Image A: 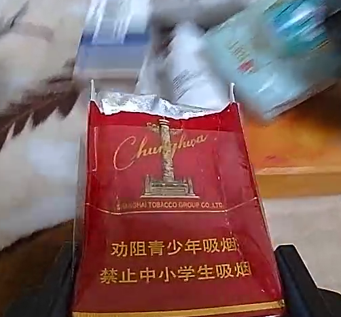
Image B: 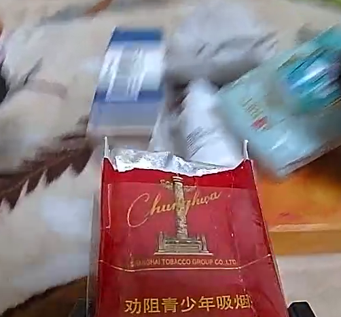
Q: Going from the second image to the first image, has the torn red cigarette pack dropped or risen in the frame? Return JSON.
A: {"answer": "risen"}
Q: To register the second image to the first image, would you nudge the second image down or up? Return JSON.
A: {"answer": "up"}
